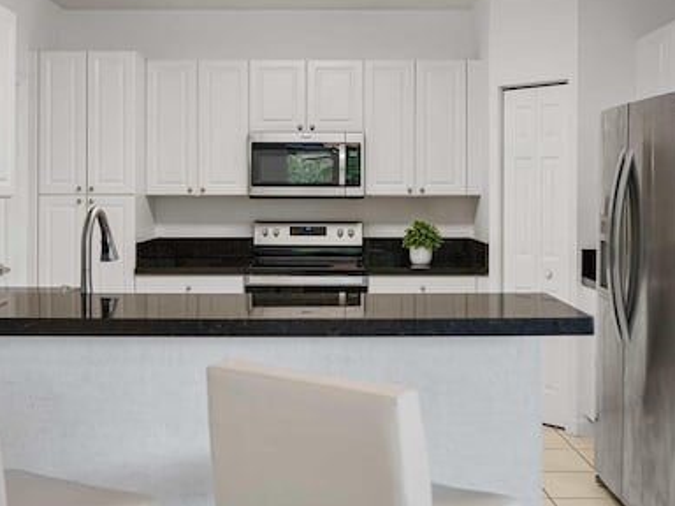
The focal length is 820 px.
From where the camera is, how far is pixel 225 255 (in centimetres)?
535

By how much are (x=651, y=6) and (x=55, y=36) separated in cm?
356

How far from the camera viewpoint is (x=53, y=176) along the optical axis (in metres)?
4.71

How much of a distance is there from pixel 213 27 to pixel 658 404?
355 cm

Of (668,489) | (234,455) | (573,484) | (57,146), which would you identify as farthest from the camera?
(57,146)

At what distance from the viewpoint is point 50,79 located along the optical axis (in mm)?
4671

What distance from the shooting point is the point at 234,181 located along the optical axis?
499cm

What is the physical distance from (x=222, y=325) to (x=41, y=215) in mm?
3339

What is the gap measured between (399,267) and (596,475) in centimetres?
182

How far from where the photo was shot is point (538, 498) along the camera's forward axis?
1.95 metres

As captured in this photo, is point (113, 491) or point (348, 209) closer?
point (113, 491)

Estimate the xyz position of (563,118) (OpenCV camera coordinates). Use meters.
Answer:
(1.21, -0.73, 4.43)

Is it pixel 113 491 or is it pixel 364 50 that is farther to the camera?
pixel 364 50

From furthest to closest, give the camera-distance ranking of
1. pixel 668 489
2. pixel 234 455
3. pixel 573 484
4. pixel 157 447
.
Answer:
pixel 573 484 → pixel 668 489 → pixel 157 447 → pixel 234 455

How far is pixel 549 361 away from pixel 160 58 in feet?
9.80

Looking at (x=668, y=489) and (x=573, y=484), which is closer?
(x=668, y=489)

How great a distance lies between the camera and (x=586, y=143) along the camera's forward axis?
14.3 feet

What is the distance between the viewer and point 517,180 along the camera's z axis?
183 inches

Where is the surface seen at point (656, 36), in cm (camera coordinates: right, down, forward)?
(157, -107, 407)

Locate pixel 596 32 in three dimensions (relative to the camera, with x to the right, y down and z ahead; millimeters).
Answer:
(1377, -1176, 4369)

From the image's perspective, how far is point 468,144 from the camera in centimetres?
498

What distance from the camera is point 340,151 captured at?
489cm

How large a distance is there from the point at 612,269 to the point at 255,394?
230cm
